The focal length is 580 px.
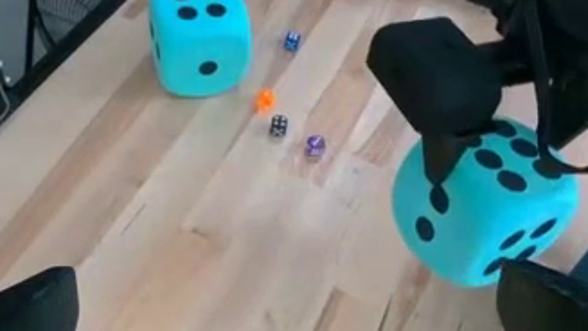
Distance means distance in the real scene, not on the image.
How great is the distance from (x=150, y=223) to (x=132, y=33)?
0.22m

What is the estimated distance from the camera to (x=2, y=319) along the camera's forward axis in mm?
77

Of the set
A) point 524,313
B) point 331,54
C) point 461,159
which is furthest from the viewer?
point 331,54

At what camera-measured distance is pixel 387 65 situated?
0.927 feet

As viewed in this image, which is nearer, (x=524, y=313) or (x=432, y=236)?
(x=524, y=313)

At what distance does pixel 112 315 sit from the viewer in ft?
1.36

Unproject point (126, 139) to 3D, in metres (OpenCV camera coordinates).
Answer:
(-0.148, -0.023, 0.508)

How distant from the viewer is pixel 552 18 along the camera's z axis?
0.883 feet

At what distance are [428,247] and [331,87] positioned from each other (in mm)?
251

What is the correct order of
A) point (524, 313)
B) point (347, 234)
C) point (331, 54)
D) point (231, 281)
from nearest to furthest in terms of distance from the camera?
1. point (524, 313)
2. point (231, 281)
3. point (347, 234)
4. point (331, 54)

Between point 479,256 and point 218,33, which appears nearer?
point 479,256

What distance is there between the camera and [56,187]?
46.7 centimetres

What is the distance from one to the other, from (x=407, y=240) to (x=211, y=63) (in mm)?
239

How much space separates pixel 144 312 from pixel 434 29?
0.28 m

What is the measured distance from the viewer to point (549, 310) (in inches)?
3.72

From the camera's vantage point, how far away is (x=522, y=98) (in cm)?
62.4

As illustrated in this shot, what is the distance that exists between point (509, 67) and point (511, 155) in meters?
0.08

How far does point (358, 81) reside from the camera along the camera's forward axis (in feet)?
1.96

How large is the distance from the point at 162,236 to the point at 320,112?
19.9 centimetres

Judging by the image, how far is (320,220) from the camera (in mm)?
492

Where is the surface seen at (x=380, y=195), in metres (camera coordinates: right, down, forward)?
(0.074, 0.026, 0.518)

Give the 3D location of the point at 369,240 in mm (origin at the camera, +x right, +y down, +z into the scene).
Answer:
(61, 62, 488)

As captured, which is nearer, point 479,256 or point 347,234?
point 479,256
